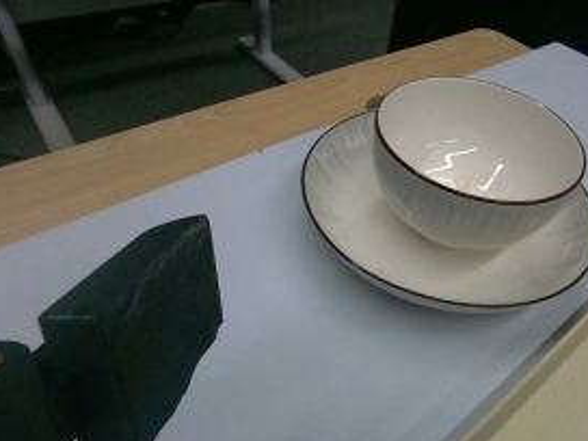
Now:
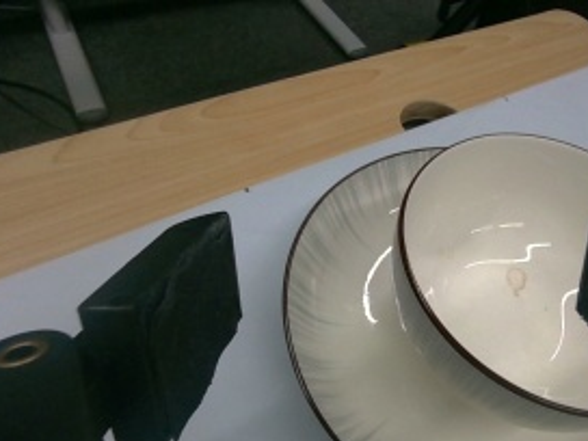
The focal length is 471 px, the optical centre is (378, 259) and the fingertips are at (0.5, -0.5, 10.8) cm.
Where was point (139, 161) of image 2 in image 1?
[171, 144]
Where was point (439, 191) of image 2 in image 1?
[400, 115]
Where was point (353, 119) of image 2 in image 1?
[330, 110]
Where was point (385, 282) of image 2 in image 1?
[370, 191]
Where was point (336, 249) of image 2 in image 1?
[332, 175]
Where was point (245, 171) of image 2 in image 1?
[253, 146]
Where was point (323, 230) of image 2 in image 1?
[322, 160]
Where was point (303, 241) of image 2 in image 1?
[310, 164]
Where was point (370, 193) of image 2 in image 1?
[352, 139]
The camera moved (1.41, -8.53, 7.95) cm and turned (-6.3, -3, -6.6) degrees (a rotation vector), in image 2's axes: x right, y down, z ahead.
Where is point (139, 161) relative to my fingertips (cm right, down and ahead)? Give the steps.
In image 1: (171, 144)
Lens distortion: small
With the camera's turn undone = (171, 144) rotated by (6.3, 3, 6.6) degrees = (211, 68)
Shift in y = 68 - 161 = -93 px
Pixels from centre = 68 - 259 = -191 px
Depth = (focal length · move down - pixels from centre · move ahead) / shift = (471 · (-8.53) - (-191) · 7.95) / (-93) = (-4017.63 - (-1518.45)) / (-93) = -2499.18 / (-93) = 26.9 cm
Right of the camera ≈ -13.8 cm
Down from the camera ≈ -5.7 cm
Offset = (right, down, depth) - fingertips = (-13.8, -5.7, 26.9) - (0.5, -0.5, 10.8) = (-14.3, -5.2, 16.1) cm
Between the fingers? no
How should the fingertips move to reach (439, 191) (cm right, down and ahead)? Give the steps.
In image 1: (400, 115)
Lens distortion: small
With the camera's turn undone = (400, 115) rotated by (6.3, 3, 6.6) degrees = (446, 61)
Shift in y = 61 - 191 = -130 px
Pixels from centre = 61 - 259 = -198 px
Depth = (focal length · move down - pixels from centre · move ahead) / shift = (471 · (-8.53) - (-198) · 7.95) / (-130) = (-4017.63 - (-1574.1)) / (-130) = -2443.53 / (-130) = 18.8 cm
Right of the camera = (x - centre x) · depth / focal length = (439 - 378) · 18.8 / 471 = 2.4 cm
Down from the camera = (y - centre y) · depth / focal length = (191 - 259) · 18.8 / 471 = -2.7 cm
Offset = (right, down, depth) - fingertips = (2.4, -2.7, 18.8) - (0.5, -0.5, 10.8) = (1.9, -2.2, 8.0) cm
Between the fingers? no
